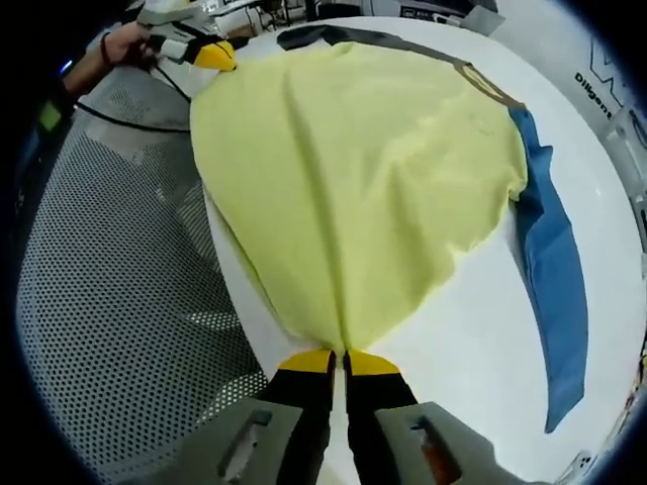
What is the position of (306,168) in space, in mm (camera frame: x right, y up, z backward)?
(-22, 64, -151)

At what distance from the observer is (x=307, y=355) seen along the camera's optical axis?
95mm

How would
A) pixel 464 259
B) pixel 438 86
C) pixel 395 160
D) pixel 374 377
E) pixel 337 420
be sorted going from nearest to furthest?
1. pixel 374 377
2. pixel 337 420
3. pixel 464 259
4. pixel 395 160
5. pixel 438 86

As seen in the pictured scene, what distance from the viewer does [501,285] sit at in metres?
0.124

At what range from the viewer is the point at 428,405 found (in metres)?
0.053

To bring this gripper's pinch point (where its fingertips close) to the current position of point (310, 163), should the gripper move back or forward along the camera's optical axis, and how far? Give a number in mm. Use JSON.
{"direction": "forward", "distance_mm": 25}

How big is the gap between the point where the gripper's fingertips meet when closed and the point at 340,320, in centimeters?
1.9

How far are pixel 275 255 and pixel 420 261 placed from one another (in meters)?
0.093

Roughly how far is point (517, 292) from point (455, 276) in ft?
0.212

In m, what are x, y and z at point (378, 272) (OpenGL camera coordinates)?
(0.026, -0.012, -0.130)

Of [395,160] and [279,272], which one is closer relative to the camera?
[279,272]

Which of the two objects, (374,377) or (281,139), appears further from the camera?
(281,139)

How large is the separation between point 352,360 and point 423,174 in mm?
138

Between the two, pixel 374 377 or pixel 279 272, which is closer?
pixel 374 377

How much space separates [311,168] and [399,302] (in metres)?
0.113

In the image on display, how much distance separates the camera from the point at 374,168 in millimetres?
150

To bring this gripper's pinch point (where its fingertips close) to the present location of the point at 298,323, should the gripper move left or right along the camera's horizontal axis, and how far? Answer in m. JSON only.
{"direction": "left", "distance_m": 0.033}

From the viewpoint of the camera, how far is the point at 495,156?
0.150 meters

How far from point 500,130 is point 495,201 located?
4.58 inches

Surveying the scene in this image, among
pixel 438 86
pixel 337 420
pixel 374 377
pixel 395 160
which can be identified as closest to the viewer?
pixel 374 377

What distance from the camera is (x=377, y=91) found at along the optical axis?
17.7 cm

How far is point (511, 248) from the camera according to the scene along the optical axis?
0.430ft

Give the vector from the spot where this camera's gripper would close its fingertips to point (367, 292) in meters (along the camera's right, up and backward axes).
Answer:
(0.008, 0.032, 0.002)

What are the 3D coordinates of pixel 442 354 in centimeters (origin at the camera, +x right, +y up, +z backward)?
(6.9, -6.6, -11.6)

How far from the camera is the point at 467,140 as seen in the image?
0.156 m

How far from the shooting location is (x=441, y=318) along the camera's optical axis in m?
0.122

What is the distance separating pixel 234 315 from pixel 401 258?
119 mm
